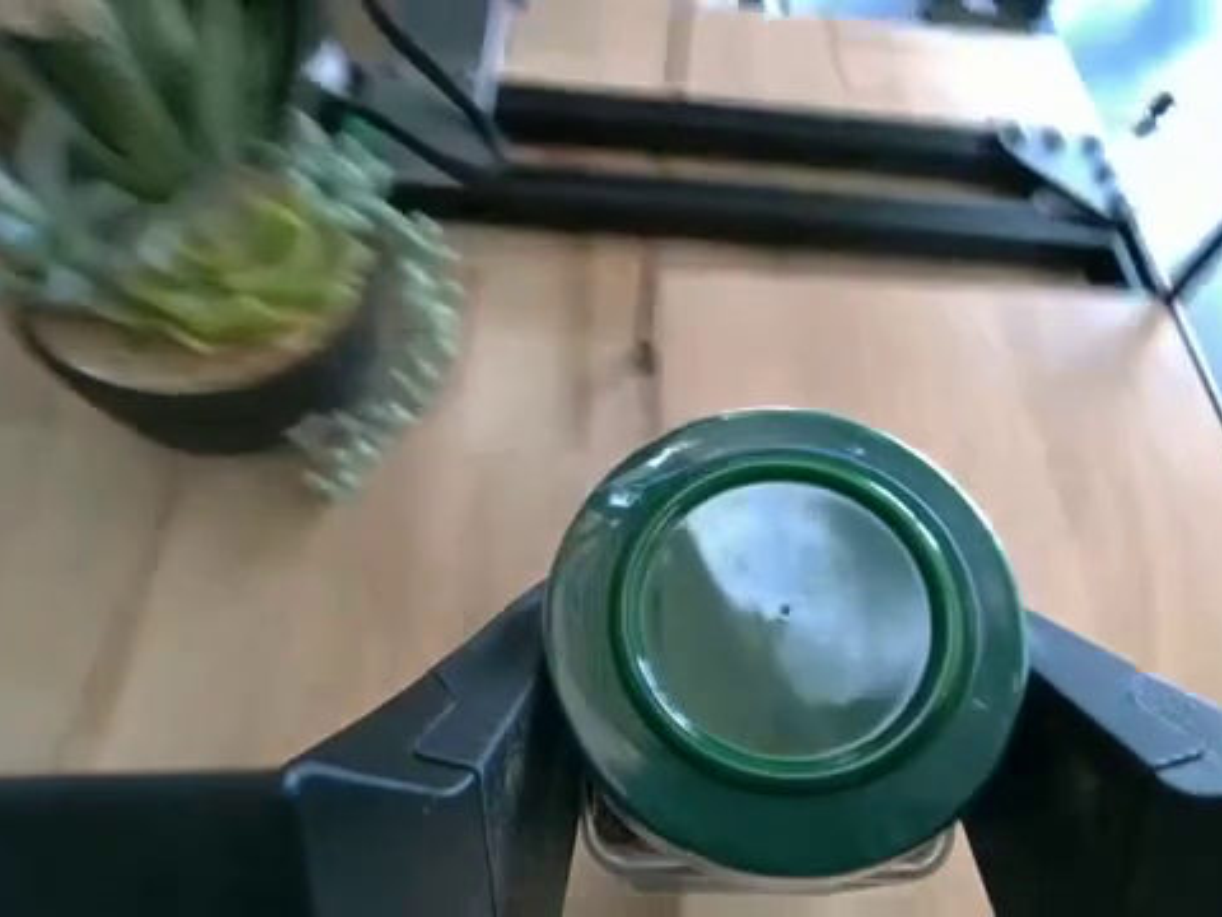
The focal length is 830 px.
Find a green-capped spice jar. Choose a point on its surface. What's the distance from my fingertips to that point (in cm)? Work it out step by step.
Where the fingertips would meet: at (763, 600), depth ≈ 10.9 cm
Green-capped spice jar: at (787, 661), depth ≈ 7.4 cm
Ahead = object depth - fingertip depth = 7.4 - 10.9 = -3.5 cm
Right of the fingertips ≈ -0.1 cm
Down from the fingertips ≈ -0.1 cm
Total distance = √(ahead² + right² + down²) = √((-3.5)² + (-0.1)² + (-0.1)²) = 3.5 cm
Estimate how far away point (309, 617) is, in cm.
25.3
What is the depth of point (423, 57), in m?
0.347
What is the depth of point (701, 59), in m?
0.427
